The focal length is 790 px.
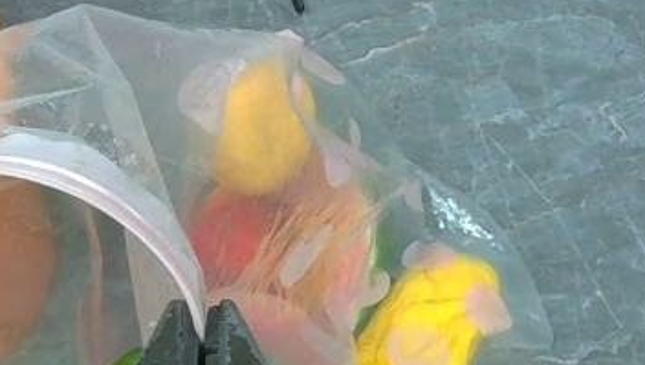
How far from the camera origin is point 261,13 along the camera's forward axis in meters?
0.460

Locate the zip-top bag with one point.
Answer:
(319, 243)

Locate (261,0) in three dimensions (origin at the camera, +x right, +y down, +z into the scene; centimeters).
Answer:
(-3.7, -10.5, 46.4)

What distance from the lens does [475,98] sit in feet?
1.464

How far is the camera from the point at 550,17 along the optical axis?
47.3 cm

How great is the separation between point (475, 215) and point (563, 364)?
8.3cm

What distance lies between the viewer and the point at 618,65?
46.3cm

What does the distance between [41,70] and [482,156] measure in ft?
0.975

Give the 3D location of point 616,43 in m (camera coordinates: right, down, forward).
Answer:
(0.160, -0.076, 0.469)

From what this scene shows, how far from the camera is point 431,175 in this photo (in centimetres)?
42.4

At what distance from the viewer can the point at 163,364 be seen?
0.347 feet

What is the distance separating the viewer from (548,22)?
1.547 feet

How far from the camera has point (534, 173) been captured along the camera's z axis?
1.410 ft

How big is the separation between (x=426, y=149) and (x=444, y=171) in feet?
0.050
